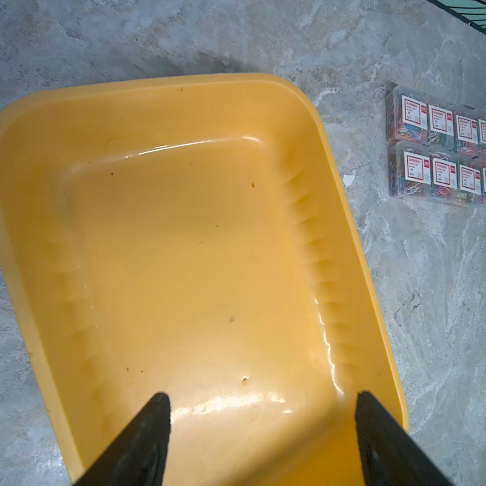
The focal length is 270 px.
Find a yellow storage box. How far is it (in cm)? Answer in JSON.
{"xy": [181, 252], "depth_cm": 26.1}
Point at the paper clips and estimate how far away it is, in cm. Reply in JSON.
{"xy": [454, 147], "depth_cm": 40.7}
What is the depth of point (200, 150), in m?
0.276
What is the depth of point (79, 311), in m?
0.219
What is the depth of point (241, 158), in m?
0.293
